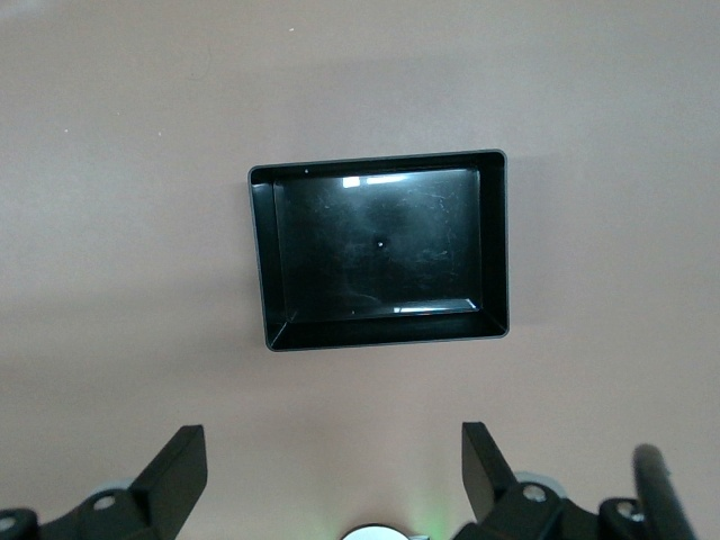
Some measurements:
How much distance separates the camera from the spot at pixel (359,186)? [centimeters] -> Roughly 63.8 cm from the viewpoint.
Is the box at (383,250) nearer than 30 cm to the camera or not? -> no
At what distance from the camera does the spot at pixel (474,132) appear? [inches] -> 24.5 in or so.
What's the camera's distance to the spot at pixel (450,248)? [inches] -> The spot at pixel (450,248) sits about 25.6 in away.
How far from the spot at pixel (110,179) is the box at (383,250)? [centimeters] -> Around 41.9 cm.
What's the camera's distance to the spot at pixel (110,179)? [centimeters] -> Roughly 64.2 cm from the viewpoint.
